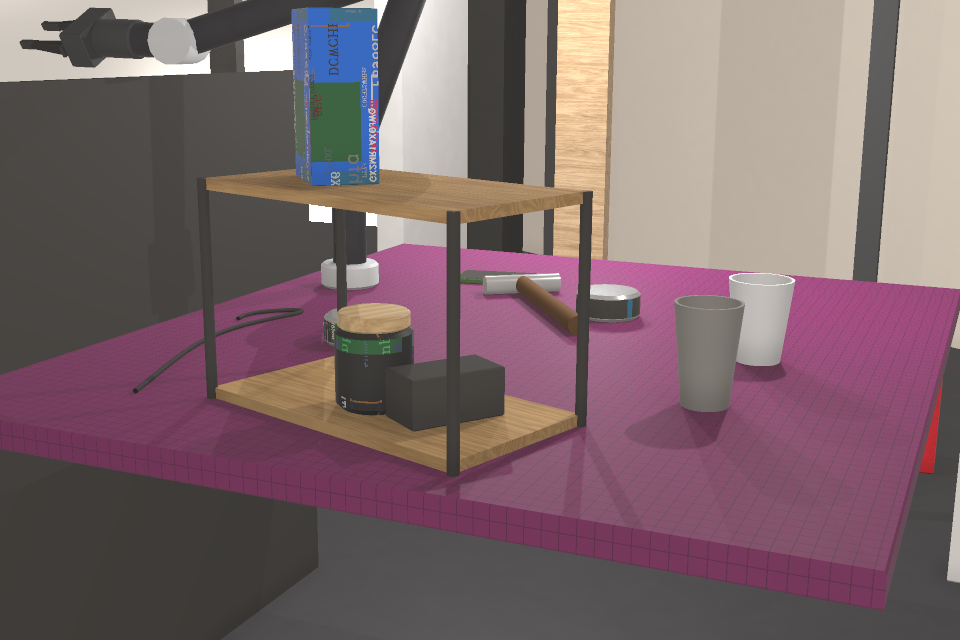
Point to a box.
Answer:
[336, 95]

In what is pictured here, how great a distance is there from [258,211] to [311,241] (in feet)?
13.573

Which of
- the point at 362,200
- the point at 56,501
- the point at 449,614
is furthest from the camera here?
the point at 449,614

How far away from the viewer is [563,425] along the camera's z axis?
1139mm

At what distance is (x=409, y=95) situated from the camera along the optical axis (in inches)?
122.00

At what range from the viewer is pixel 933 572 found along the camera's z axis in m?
2.401

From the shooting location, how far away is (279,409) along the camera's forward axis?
46.14 inches

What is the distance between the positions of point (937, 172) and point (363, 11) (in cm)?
343.3

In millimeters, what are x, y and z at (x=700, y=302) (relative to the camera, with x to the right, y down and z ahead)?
(225, -18, 1234)

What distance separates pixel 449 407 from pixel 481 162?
3.013 m

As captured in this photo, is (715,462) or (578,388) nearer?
(715,462)

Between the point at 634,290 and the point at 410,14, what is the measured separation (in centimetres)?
49.3

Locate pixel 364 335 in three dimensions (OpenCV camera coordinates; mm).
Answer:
(-108, 14, 1131)

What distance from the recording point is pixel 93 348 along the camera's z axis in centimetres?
143.2

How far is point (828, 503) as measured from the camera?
969 millimetres

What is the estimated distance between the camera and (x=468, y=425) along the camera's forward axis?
1122 mm

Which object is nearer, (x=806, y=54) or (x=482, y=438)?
(x=482, y=438)

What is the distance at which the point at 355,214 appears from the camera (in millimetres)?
1760

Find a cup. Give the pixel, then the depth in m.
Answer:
(707,349), 1.183 m
